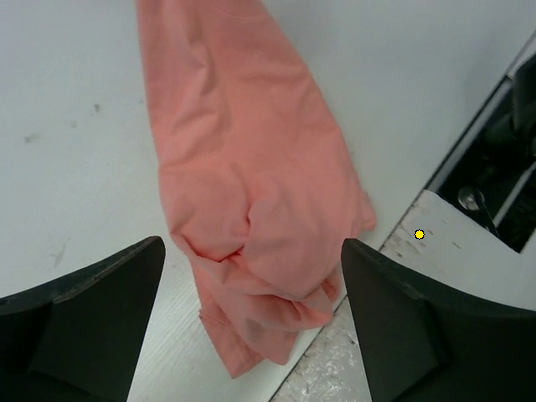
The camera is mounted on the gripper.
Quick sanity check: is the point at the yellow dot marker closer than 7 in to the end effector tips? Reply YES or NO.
NO.
